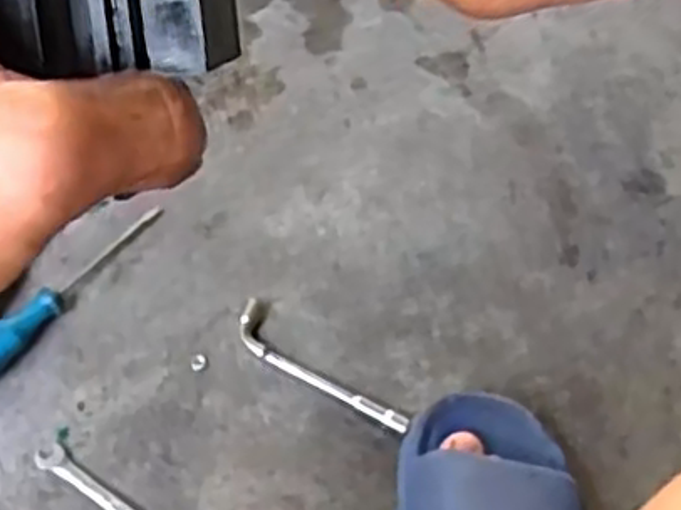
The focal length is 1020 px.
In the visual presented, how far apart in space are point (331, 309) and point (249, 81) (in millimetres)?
203

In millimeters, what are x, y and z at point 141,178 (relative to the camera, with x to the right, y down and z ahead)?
(-40, -15, 205)

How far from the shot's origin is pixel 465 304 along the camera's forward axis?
2.498 ft

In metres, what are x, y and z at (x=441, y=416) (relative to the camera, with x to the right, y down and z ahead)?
(0.068, 0.109, 0.688)

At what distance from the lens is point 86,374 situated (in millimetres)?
706

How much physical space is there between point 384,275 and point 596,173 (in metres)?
0.191

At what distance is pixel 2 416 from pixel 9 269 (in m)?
0.535

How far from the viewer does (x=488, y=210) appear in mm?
793

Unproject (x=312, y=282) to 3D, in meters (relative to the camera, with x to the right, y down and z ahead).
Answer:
(-0.020, 0.021, 0.752)

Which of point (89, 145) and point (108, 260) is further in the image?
point (108, 260)

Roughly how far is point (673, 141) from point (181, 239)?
1.303 ft

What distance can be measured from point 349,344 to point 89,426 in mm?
192

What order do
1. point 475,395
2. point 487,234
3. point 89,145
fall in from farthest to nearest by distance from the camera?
1. point 487,234
2. point 475,395
3. point 89,145

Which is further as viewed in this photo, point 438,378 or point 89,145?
point 438,378

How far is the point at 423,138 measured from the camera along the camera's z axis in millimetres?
812

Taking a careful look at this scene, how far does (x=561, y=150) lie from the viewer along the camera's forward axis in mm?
822

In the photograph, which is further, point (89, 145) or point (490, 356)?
point (490, 356)

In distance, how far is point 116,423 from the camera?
2.278 feet

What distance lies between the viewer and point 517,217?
2.600ft

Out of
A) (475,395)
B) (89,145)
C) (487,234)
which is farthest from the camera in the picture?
(487,234)

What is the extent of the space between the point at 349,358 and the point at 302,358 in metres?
0.034

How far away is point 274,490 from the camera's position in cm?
68.5

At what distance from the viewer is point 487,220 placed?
79.1 centimetres
